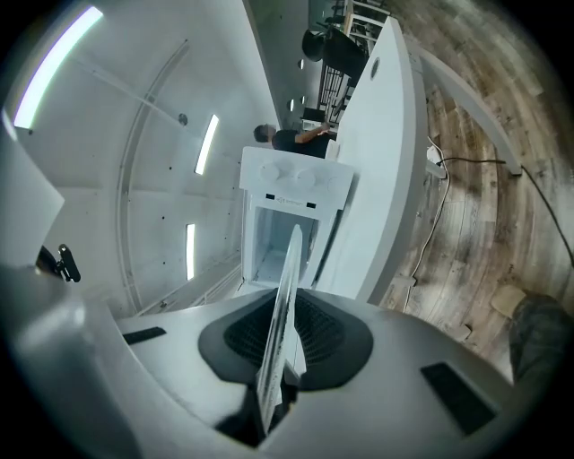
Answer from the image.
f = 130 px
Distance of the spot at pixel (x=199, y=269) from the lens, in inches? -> 143.7
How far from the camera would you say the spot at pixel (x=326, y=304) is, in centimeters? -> 7.9
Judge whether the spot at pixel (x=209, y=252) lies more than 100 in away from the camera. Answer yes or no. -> Yes.
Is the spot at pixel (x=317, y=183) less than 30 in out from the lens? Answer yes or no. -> Yes.
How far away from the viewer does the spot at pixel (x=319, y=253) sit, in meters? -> 0.369
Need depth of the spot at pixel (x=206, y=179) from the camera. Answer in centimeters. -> 344.5
